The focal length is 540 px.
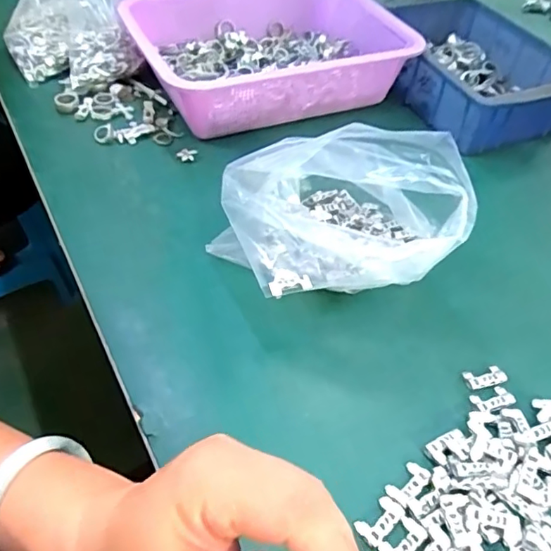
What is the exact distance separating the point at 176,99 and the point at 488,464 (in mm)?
410

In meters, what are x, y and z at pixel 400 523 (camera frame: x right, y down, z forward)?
(0.076, 0.151, 0.321)

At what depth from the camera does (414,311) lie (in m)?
0.439

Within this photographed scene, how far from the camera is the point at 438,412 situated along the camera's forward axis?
0.379m

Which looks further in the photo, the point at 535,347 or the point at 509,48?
the point at 509,48

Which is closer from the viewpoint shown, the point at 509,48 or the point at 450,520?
the point at 450,520

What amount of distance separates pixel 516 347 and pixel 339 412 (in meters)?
0.156

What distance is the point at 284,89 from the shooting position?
0.560 metres

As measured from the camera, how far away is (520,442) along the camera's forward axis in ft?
1.152

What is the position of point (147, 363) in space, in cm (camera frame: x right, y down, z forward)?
(-9.3, 6.4, 38.9)

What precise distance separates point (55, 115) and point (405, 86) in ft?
1.326

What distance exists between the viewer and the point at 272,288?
0.393 metres

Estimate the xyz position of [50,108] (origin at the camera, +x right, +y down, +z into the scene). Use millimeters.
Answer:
(-250, -185, 601)

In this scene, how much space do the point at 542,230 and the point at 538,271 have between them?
63mm

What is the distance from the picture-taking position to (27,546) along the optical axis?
8.55 inches

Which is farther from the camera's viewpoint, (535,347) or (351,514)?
(535,347)

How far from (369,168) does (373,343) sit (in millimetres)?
138

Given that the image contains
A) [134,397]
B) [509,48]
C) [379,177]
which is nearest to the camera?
[134,397]

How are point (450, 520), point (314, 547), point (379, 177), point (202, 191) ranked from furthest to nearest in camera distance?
point (202, 191) → point (379, 177) → point (450, 520) → point (314, 547)

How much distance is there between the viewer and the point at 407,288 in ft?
1.475

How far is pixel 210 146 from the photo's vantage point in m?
0.574

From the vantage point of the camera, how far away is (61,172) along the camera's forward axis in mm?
533

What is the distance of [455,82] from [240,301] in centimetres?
35.7
